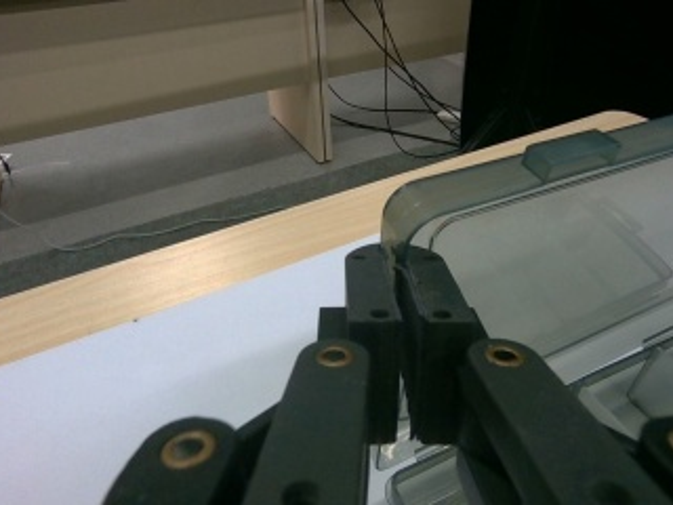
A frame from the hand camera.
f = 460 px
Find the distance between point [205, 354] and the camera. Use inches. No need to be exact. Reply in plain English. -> In this image, the depth of point [205, 354] is roughly 11 in.
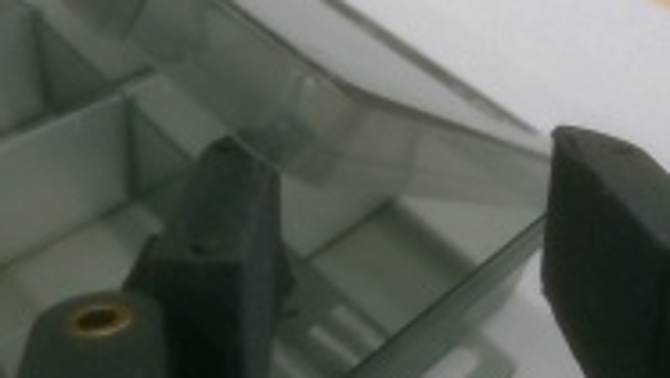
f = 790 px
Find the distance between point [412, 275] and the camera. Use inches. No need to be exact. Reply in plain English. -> In this image, the depth of point [412, 275] is roughly 9 in.
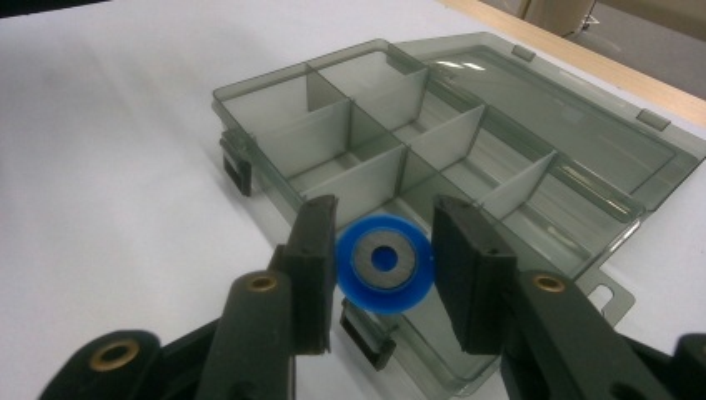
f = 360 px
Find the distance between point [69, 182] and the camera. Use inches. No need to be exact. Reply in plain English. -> In this image, the depth of point [69, 182] is roughly 8 in.
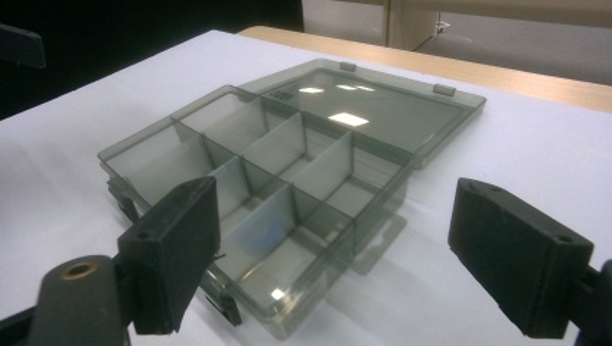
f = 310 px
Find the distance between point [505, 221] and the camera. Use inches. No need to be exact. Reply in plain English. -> In this image, the depth of point [505, 221] is roughly 3 in.
